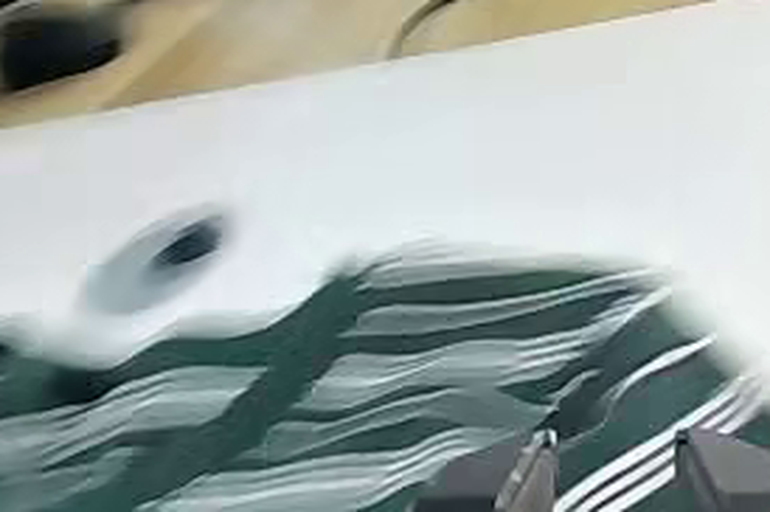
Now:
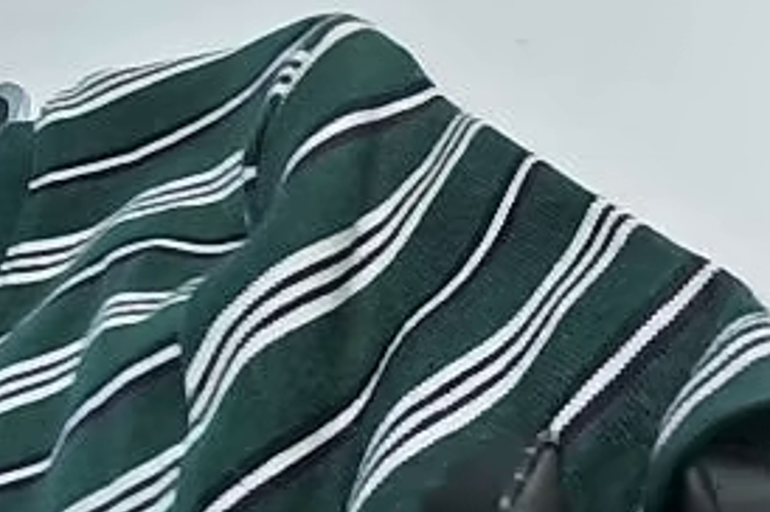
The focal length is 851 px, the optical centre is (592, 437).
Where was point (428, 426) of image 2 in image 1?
out of view
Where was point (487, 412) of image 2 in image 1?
out of view
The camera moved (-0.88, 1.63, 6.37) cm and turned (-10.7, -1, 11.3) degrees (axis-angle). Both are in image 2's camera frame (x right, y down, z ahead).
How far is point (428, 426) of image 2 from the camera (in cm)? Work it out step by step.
In image 1: out of view, so can't triangulate
Depth by eye ~ 11.9 cm
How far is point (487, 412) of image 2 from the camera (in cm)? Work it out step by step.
In image 1: out of view, so can't triangulate
Depth by eye ~ 11.7 cm
